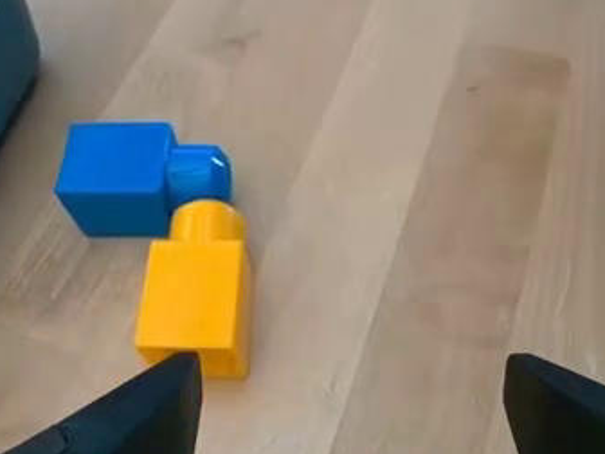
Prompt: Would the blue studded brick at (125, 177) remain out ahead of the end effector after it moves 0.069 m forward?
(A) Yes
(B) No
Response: (A) Yes

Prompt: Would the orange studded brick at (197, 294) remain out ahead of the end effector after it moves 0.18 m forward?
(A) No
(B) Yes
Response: (A) No

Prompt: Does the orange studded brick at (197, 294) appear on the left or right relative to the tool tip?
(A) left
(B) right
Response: (A) left

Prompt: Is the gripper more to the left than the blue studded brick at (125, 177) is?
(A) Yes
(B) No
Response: (B) No

